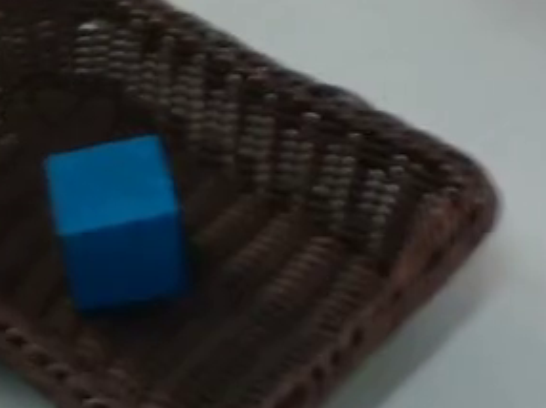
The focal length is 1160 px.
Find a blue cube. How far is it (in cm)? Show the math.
Position in the image: (117, 210)
Endpoints: (103, 143), (134, 302)
Apparent size = sqrt((134 - 103)^2 + (302 - 143)^2) = 162 px
Actual size ≈ 7.0 cm
Depth = focal length * actual size / apparent size = 1160 * 7.0 / 162 = 50.1 cm
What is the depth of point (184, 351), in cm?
49.0
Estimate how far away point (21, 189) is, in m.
0.565
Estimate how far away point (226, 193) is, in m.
0.550
